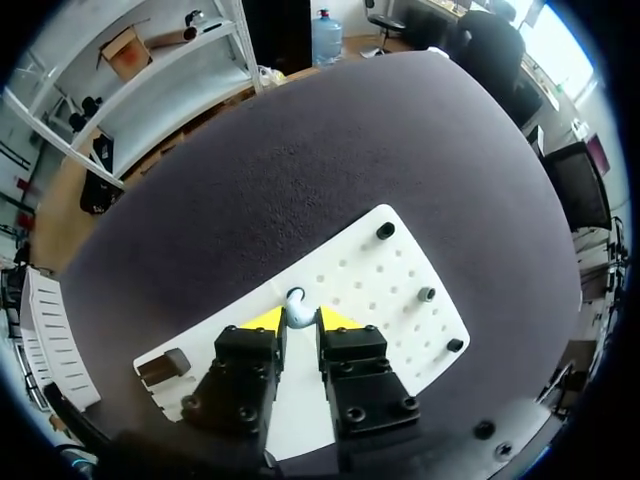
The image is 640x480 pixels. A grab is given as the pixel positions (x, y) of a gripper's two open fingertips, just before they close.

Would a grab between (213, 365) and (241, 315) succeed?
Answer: No

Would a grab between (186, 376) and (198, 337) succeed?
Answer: Yes

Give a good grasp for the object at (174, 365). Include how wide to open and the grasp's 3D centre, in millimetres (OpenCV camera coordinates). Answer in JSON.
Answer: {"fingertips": [[165, 337], [213, 375]], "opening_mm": 51, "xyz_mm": [-96, 99, 128]}

